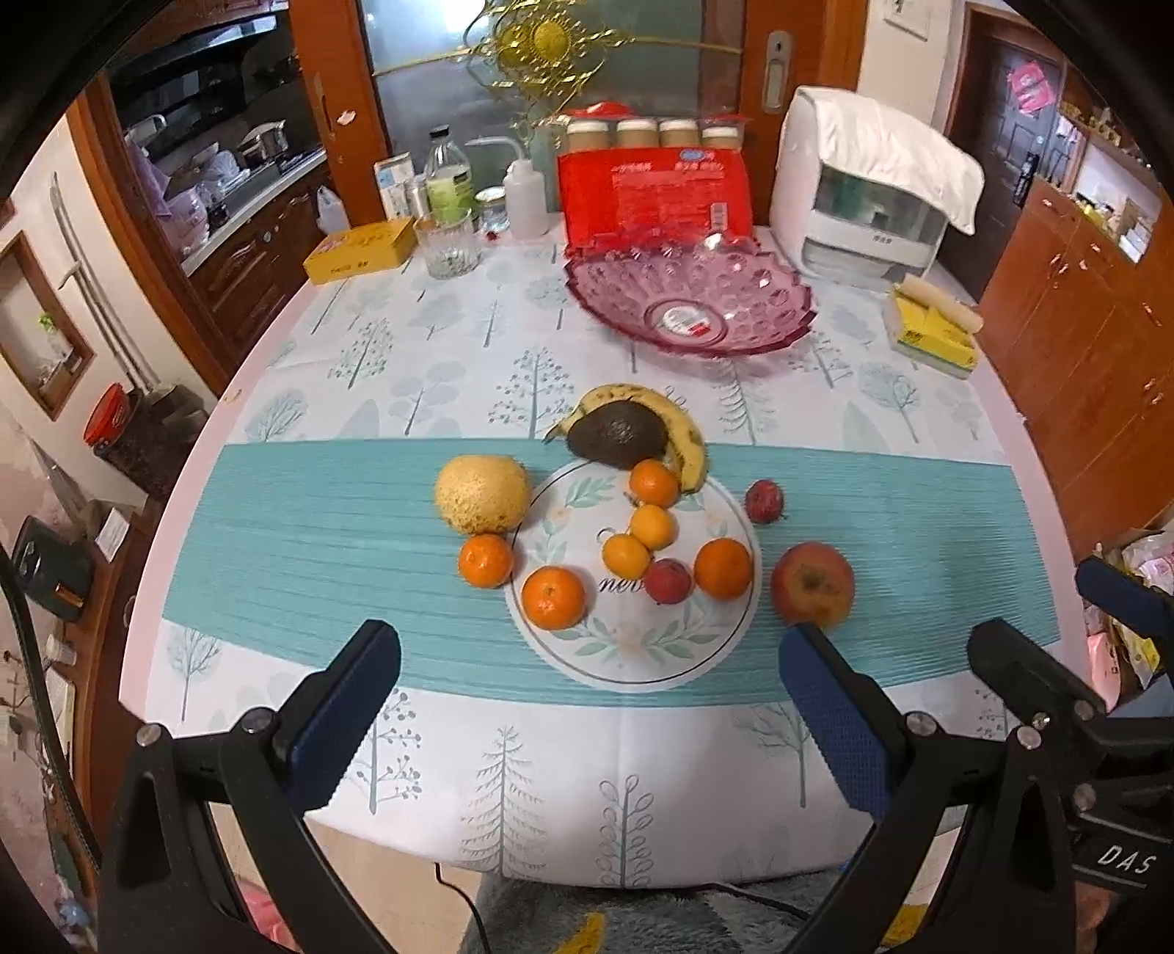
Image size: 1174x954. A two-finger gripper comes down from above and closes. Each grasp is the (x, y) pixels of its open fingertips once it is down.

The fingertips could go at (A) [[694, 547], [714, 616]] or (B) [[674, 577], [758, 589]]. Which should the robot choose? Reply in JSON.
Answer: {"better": "A", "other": "blocked"}

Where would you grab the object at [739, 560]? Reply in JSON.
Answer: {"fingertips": [[682, 554], [753, 601]]}

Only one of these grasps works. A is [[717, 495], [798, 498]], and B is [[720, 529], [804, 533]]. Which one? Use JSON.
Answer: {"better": "A", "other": "slips"}

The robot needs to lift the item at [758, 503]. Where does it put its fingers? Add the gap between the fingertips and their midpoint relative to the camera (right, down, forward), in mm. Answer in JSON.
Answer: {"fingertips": [[733, 491], [787, 525]], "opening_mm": 55, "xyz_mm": [148, 9, 359]}

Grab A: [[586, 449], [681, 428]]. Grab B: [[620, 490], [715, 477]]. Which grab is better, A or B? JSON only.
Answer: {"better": "B", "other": "slips"}

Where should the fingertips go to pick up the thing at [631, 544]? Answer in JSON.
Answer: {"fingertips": [[618, 488], [715, 458]]}

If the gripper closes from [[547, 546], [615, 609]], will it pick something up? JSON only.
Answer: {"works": false, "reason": "slips"}

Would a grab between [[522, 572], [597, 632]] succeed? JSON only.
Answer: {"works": true}

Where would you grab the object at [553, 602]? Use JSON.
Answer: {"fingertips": [[514, 617], [599, 591]]}

